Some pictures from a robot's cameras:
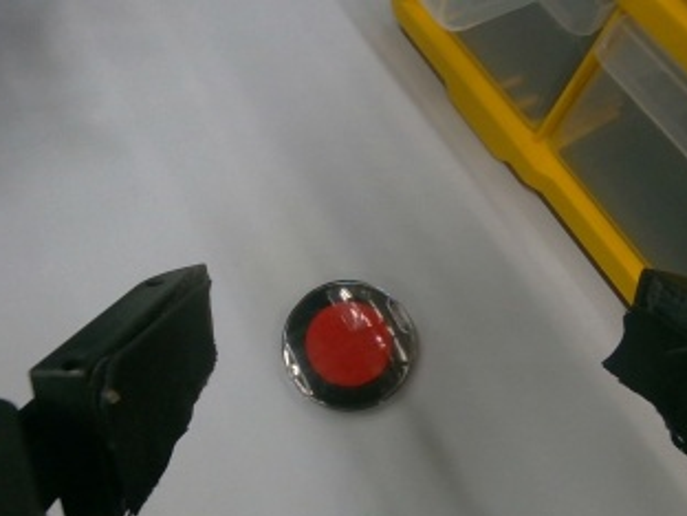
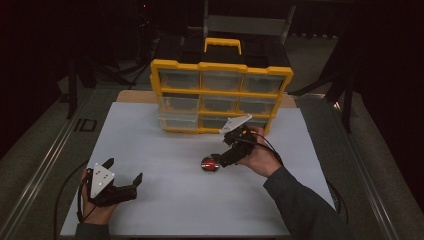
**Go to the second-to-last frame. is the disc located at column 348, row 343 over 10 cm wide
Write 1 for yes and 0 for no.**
0

